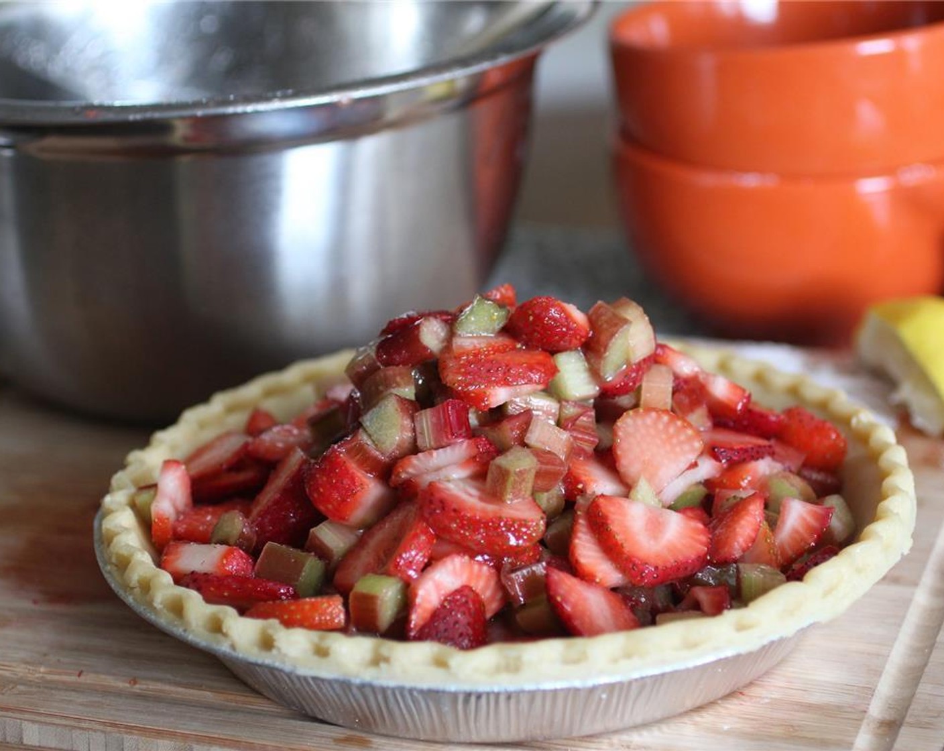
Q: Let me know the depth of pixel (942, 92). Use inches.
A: Estimated at 29.1 inches.
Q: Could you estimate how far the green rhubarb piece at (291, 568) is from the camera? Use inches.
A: Roughly 21.7 inches.
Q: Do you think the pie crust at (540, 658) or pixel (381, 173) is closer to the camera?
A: The pie crust at (540, 658) is the nearer one.
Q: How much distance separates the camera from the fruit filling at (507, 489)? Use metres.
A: Maybe 0.539 metres.
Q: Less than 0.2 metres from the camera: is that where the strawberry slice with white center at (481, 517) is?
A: No
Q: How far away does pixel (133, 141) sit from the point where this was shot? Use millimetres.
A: Looks like 647 millimetres.
